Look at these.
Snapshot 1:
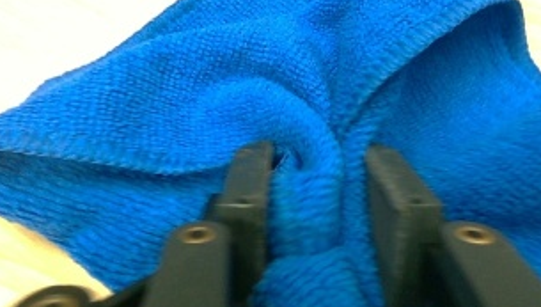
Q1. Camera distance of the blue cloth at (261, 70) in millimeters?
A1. 110mm.

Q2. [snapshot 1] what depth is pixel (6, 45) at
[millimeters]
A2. Roughly 151mm from the viewpoint.

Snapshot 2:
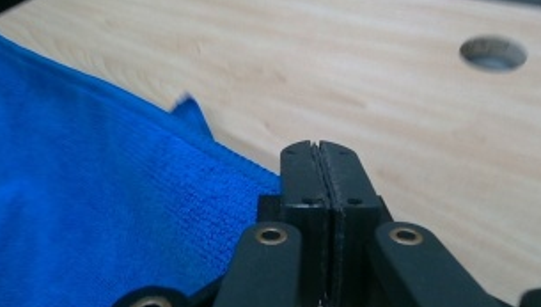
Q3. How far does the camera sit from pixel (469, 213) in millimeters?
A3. 213mm, roughly.

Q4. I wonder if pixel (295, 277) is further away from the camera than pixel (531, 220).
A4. no

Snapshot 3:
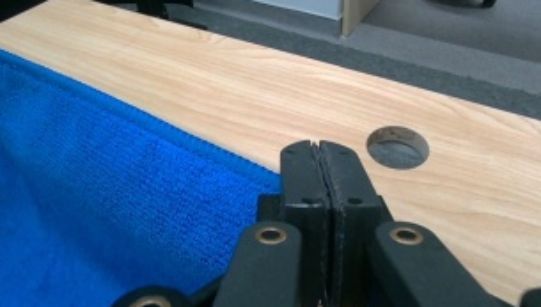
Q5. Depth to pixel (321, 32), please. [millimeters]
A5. Pixel (321, 32) sits about 1573mm away.

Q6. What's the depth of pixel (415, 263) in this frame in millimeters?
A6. 61mm.

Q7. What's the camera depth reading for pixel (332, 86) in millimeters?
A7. Its depth is about 374mm.

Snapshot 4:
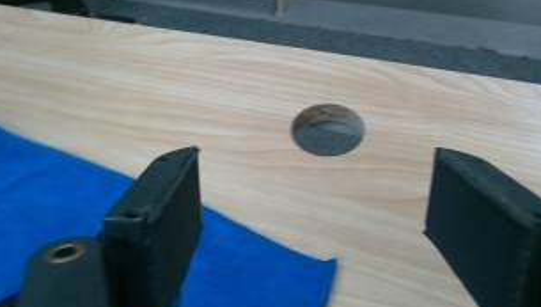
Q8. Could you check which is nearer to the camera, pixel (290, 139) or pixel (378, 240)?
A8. Pixel (378, 240) is nearer the lens.

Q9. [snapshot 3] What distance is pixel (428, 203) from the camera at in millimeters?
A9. Around 271mm.

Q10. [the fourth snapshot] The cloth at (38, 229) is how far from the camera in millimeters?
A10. Looks like 231mm.

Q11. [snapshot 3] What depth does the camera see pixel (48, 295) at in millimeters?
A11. That's 233mm.

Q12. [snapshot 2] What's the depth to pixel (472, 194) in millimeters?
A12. 221mm from the camera.

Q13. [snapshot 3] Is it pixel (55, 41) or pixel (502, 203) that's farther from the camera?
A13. The farther one is pixel (55, 41).

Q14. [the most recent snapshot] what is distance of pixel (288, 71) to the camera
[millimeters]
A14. I'd estimate 306mm.

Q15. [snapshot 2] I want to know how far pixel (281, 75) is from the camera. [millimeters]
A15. Maybe 326mm.

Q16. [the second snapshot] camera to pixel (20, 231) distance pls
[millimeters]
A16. About 239mm from the camera.

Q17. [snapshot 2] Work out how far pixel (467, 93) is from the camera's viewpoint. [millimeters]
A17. It's about 279mm away.

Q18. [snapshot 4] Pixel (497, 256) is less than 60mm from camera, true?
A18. no

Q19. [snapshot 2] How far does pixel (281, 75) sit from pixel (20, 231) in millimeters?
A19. The distance is about 216mm.

